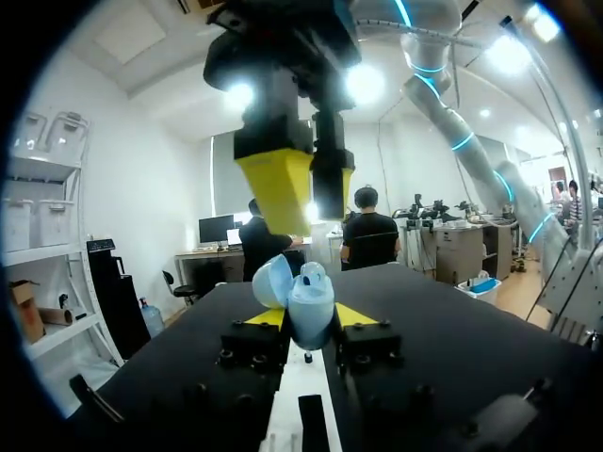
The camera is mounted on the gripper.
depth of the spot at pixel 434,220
That's 176.9 cm.
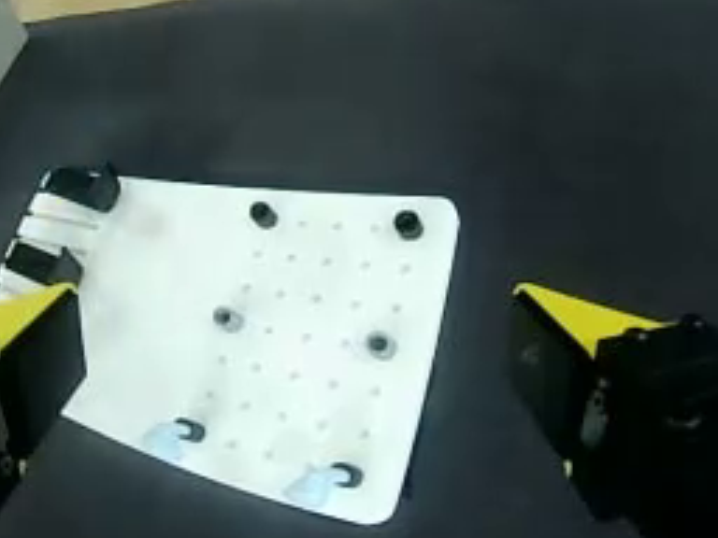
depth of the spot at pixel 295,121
That's 35.0 cm.
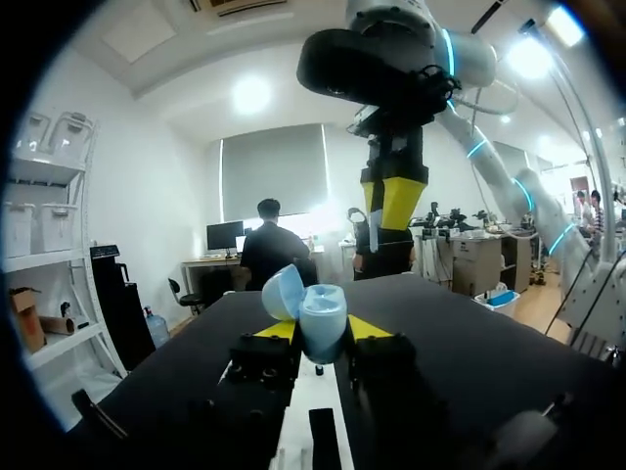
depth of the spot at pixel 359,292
That's 57.8 cm.
